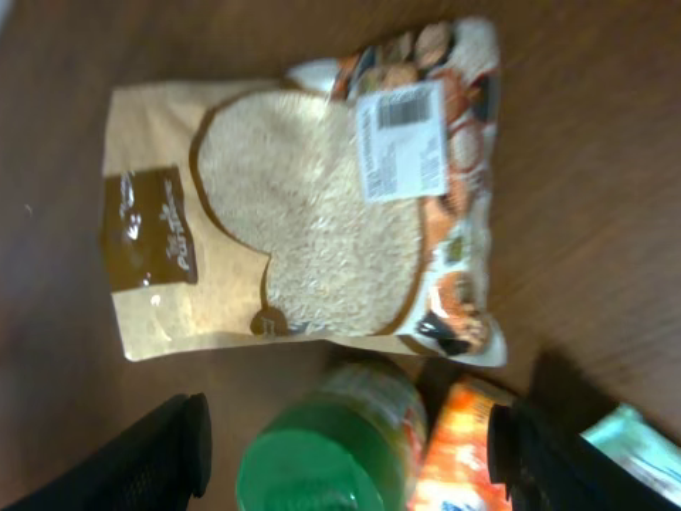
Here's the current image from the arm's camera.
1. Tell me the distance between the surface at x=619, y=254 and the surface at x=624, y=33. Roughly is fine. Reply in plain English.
Somewhere around 93 millimetres.
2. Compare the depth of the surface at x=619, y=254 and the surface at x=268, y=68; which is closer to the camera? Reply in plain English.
The surface at x=619, y=254, by the look of it.
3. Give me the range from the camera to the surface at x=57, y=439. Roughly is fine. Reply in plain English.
I'd say 365 millimetres.
